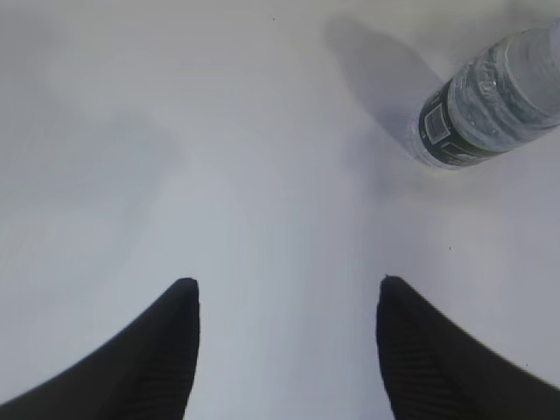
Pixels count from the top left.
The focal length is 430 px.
Query: From the wrist camera's point of view, how high or low is the bottle near <499, 104> relative to the gripper's aim?
Result: up 1.4 inches
Query: Which way is the bottle near <499, 104>, left or right of the gripper jaws?
Result: right
Query: Along the approach vector, what's the offset from the TCP to the bottle near <499, 104>?
Result: 5.1 inches
